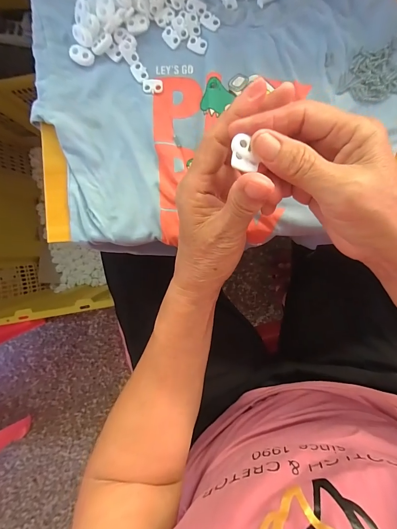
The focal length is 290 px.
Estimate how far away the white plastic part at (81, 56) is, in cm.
26.7
